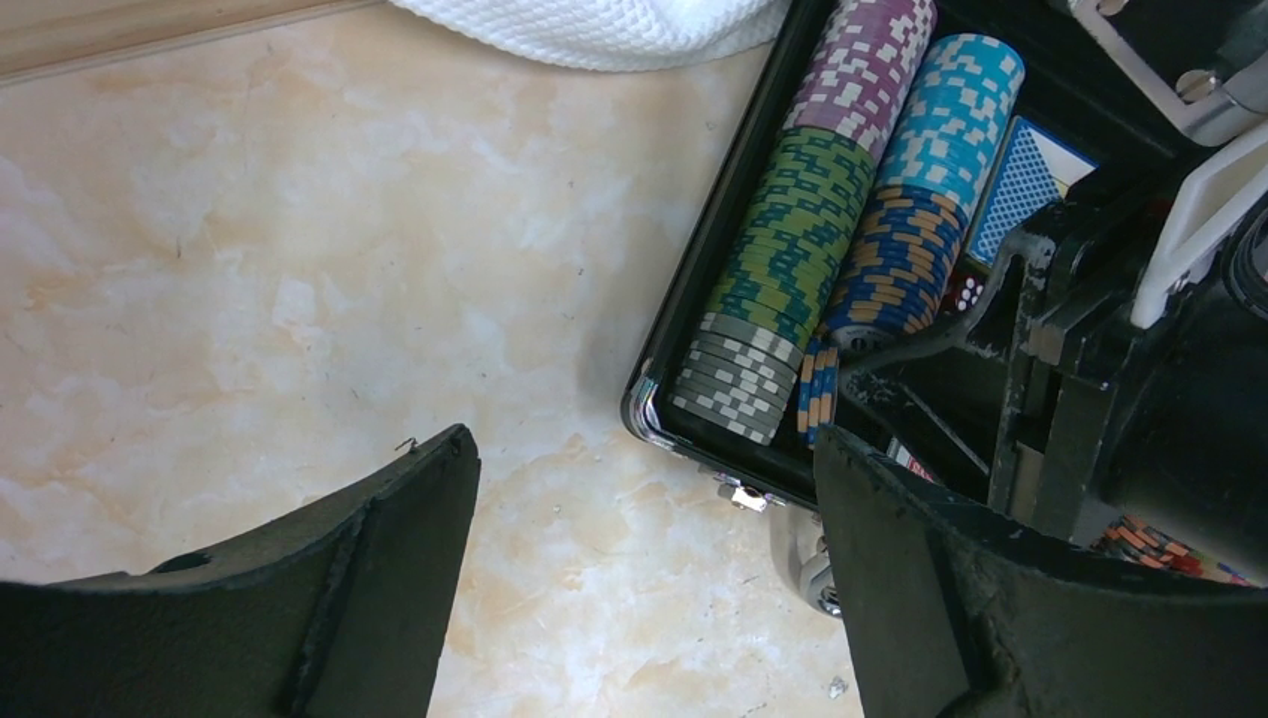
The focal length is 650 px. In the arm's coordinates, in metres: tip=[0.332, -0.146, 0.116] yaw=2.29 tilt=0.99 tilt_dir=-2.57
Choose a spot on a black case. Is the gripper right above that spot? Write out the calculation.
Black case: pixel (1080, 100)
Going straight down, the gripper lands at: (588, 436)
Error right in the picture: about 0.192 m
Error up in the picture: about 0.135 m
Picture right, in the arm's axes = (cos(yaw), sin(yaw)) = (cos(2.29), sin(2.29)) = (-0.659, 0.752)
Picture up, in the arm's axes = (-sin(yaw), cos(yaw)) = (-0.752, -0.659)
Move = error right * picture right + error up * picture up = 0.192 * (-0.659, 0.752) + 0.135 * (-0.752, -0.659) = (-0.228, 0.055) m
New position = tip + move = (0.332, -0.146) + (-0.228, 0.055) = (0.104, -0.091) m
Distance to move = sqrt((-0.228)^2 + 0.055^2) = 0.235 m
Lined up (within 0.02 m)? 0.235 >= 0.02, so no
